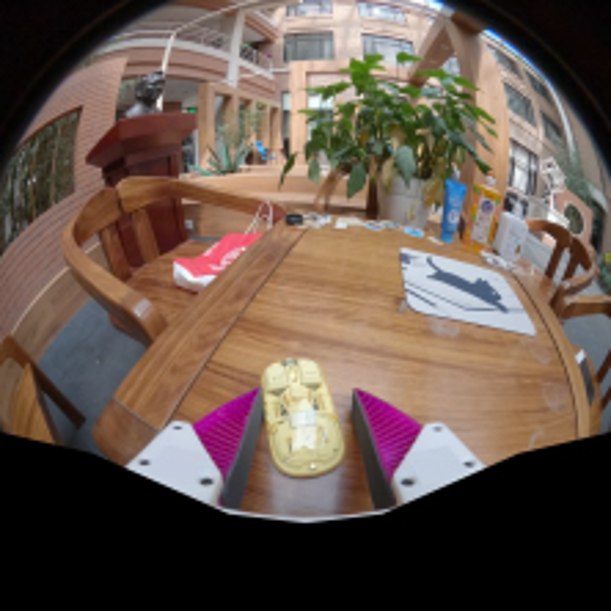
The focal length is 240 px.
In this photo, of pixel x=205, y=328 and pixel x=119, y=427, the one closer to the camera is pixel x=119, y=427.
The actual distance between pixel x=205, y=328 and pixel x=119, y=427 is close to 15.8cm.
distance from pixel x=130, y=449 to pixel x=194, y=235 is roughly 214.1cm
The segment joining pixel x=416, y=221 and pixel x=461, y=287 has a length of 66.7cm.
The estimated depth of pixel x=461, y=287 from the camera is 34.8cm.
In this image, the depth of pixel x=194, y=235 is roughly 194.7cm.
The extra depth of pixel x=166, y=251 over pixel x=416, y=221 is 59.0cm.
